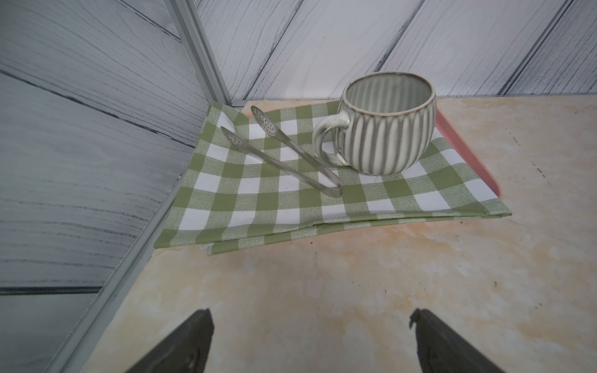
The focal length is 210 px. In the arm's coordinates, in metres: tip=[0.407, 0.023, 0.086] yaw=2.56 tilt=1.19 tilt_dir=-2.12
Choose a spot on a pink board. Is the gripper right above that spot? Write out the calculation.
Pink board: pixel (465, 154)
Spot straight below the gripper: (313, 344)
Gap right in the image ≈ 0.178 m
Gap up in the image ≈ 0.164 m
Image right, in the arm's axes = (cos(yaw), sin(yaw)) = (cos(2.56), sin(2.56)) = (-0.836, 0.549)
Image up, in the arm's axes = (-sin(yaw), cos(yaw)) = (-0.549, -0.836)
Move = gap right * image right + gap up * image up = 0.178 * (-0.836, 0.549) + 0.164 * (-0.549, -0.836) = (-0.239, -0.039) m
New position = tip + move = (0.407, 0.023) + (-0.239, -0.039) = (0.168, -0.016) m
Length of the move = sqrt((-0.239)^2 + (-0.039)^2) = 0.242 m
Lined up (within 0.02 m)? 0.242 >= 0.02, so no
